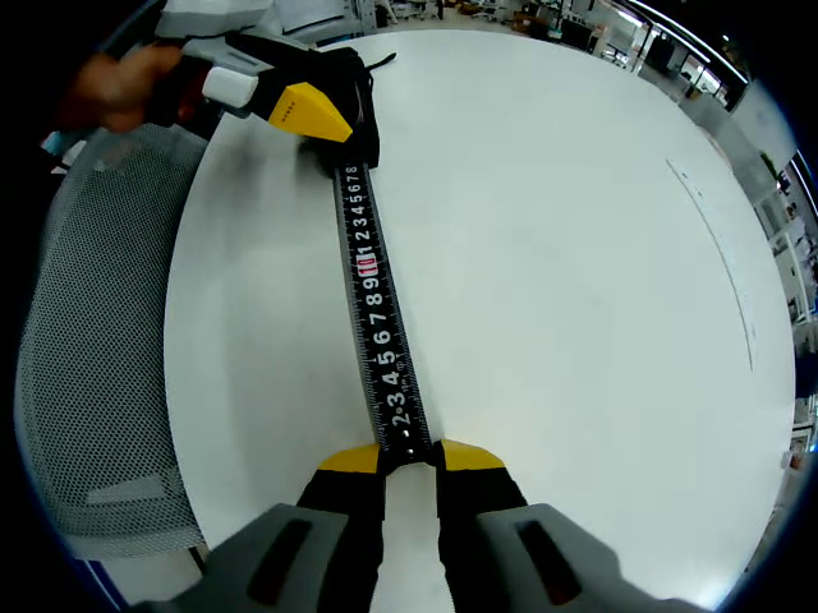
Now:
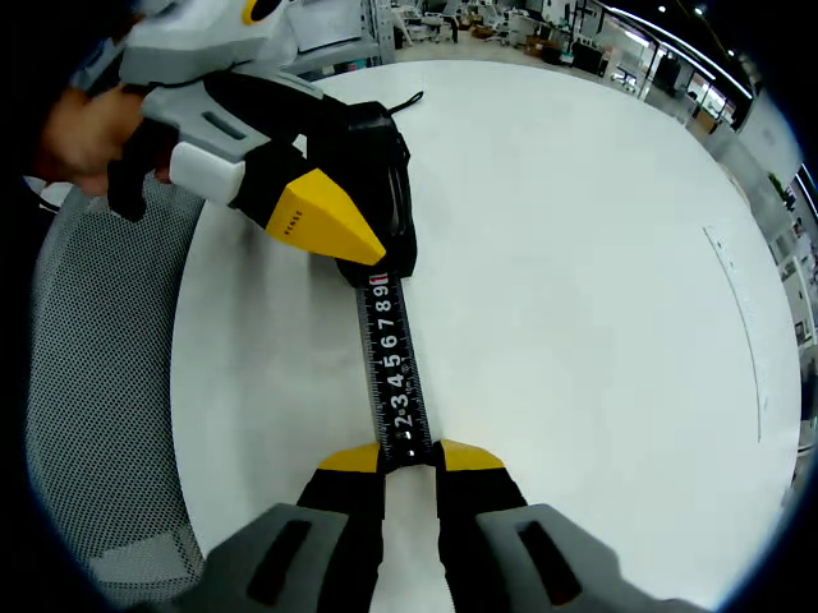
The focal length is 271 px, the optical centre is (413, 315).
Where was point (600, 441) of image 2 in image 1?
[561, 296]
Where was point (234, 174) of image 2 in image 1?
[251, 82]
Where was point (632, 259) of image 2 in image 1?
[580, 163]
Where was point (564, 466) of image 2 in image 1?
[526, 314]
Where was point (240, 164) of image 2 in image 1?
[255, 77]
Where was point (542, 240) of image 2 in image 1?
[490, 144]
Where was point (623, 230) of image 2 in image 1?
[571, 143]
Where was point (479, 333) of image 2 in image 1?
[433, 201]
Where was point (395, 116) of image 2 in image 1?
[371, 72]
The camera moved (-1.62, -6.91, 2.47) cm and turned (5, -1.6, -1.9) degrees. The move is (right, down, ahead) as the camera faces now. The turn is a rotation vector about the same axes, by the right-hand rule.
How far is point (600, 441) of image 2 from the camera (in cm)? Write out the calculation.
Match in image 1: (561, 296)
Lens distortion: too large to triangulate
Estimated depth ≈ 11.7 cm
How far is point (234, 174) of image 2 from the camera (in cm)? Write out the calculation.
Match in image 1: (251, 82)
Lens distortion: too large to triangulate
Estimated depth ≈ 7.2 cm
